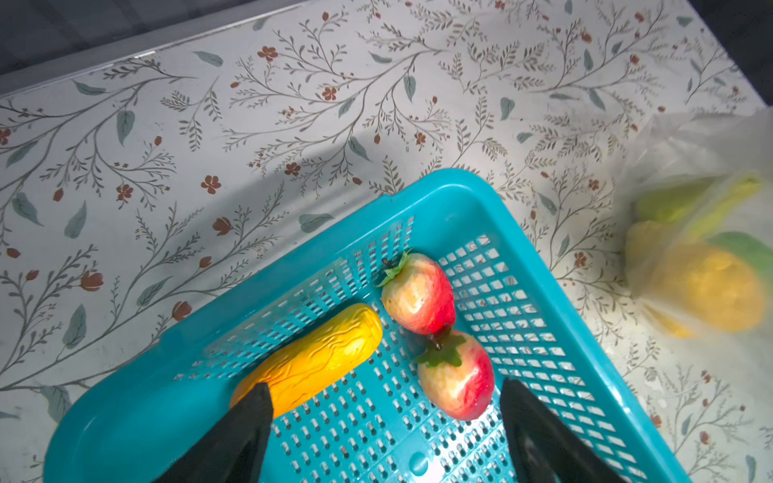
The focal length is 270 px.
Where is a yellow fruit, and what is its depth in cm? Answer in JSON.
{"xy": [320, 358], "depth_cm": 19.8}
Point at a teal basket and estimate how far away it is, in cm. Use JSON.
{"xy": [368, 431], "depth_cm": 23.1}
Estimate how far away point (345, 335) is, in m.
0.205
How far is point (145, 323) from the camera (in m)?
0.223
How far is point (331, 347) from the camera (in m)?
0.201
